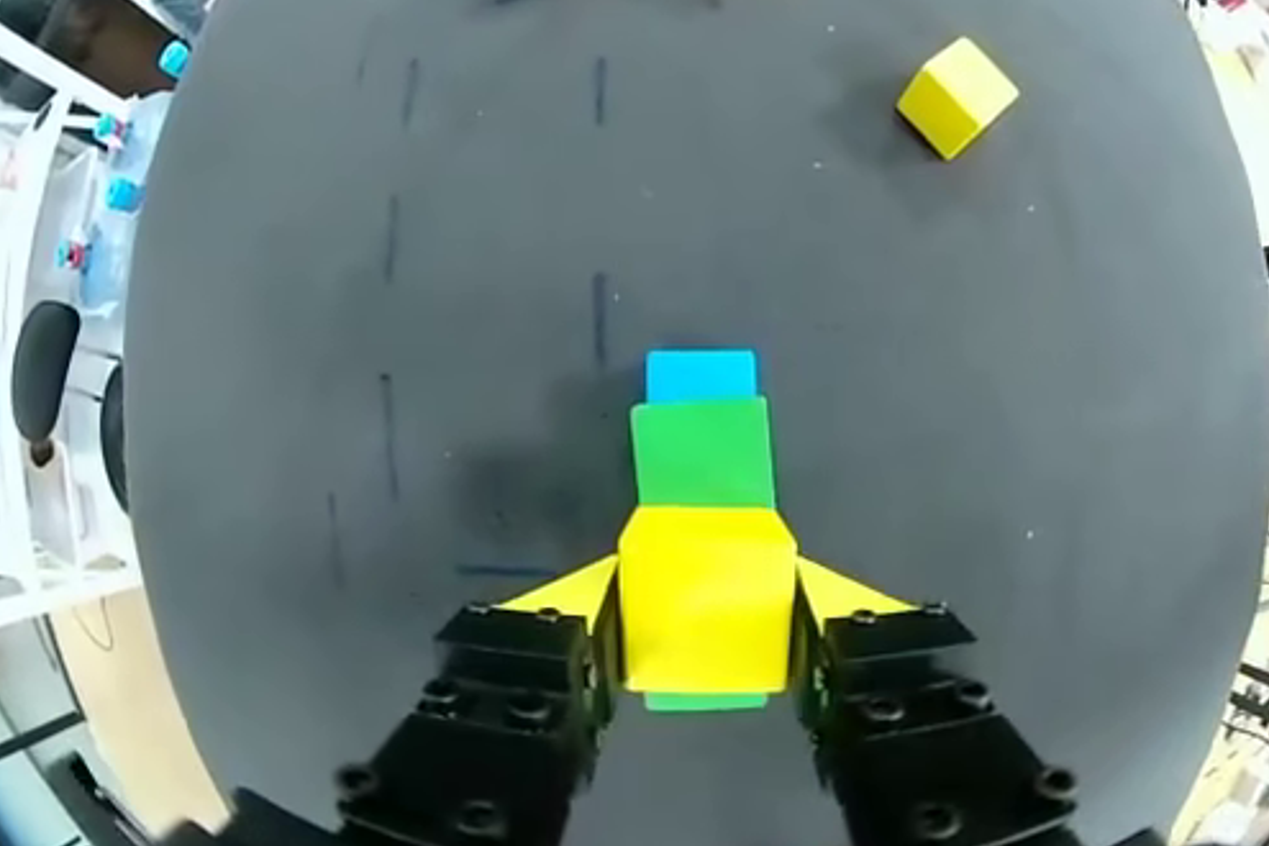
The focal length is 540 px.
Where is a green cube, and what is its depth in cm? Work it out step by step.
Position in the image: (706, 449)
Edge pixels: (636, 460), (769, 451)
Size in the image = √((769 - 636)² + (460 - 451)²) = 133 px
True size ≈ 2.9 cm
Depth = focal length × true size / size in the image = 540 × 2.9 / 133 = 11.8 cm
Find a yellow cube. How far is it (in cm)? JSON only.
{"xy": [962, 91], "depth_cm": 15.5}
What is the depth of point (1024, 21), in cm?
19.4
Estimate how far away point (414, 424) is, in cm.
17.4
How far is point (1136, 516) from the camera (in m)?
0.177
